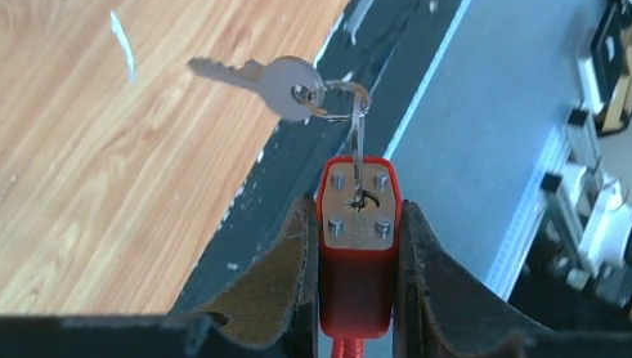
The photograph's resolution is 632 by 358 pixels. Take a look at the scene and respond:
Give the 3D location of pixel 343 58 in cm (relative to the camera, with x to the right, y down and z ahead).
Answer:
(1.9, -8.2, 37.6)

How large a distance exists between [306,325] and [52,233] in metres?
0.223

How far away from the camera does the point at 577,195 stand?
3.047 ft

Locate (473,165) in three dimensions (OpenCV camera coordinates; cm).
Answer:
(16.7, -1.4, 58.0)

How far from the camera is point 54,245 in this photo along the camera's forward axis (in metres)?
0.268

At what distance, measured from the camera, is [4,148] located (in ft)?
0.782

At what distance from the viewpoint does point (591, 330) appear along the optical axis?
37.26 inches

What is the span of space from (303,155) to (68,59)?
0.544 ft

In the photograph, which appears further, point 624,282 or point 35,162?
point 624,282

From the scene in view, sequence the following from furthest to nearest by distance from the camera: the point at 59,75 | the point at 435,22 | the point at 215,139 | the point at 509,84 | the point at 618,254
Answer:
the point at 618,254 > the point at 509,84 > the point at 435,22 > the point at 215,139 > the point at 59,75

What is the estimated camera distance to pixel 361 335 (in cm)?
12.6

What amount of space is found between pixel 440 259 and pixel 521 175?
0.645 metres

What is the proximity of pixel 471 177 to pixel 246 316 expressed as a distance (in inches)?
21.12

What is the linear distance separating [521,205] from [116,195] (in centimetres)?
58.3

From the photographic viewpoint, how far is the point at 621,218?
36.93 inches

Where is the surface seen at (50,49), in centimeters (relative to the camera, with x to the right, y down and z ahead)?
(-11.0, -5.4, 23.8)

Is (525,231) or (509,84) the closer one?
(509,84)

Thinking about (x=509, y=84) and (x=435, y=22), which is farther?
(x=509, y=84)

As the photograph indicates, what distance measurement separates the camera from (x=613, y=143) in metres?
3.806

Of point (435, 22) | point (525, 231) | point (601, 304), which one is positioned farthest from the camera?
point (601, 304)

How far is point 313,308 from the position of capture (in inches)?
3.26

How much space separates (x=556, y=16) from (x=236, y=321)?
0.674 metres

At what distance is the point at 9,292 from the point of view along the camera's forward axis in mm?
260
